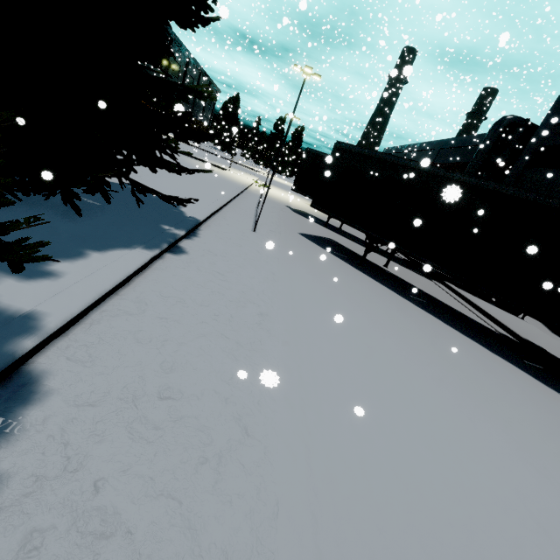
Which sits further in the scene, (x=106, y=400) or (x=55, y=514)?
(x=106, y=400)

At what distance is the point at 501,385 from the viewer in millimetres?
6152

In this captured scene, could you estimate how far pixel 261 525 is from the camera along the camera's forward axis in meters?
2.15

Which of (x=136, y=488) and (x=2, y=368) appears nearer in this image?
(x=136, y=488)

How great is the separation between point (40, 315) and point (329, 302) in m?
5.41

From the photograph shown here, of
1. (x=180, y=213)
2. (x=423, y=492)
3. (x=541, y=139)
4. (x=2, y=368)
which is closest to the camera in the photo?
(x=2, y=368)

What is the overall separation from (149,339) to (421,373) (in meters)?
4.82

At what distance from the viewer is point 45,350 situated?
275cm

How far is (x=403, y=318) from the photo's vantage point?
7.72 metres

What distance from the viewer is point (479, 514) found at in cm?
300

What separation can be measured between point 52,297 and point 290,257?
6702 millimetres

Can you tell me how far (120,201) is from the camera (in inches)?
282

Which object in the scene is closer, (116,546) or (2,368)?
(116,546)

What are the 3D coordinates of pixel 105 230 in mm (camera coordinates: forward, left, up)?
(5301, 3305, 936)

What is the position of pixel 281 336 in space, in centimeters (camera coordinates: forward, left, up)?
(470, -2, -95)

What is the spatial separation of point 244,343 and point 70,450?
223 centimetres

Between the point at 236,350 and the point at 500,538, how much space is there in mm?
3414

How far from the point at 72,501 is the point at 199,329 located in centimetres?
224

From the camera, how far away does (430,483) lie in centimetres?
313

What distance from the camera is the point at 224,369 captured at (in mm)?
3418

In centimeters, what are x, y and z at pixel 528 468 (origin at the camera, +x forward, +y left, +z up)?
(398, -354, -268)

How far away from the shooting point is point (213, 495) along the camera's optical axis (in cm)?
217

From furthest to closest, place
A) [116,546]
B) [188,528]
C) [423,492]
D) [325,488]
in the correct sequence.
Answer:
1. [423,492]
2. [325,488]
3. [188,528]
4. [116,546]
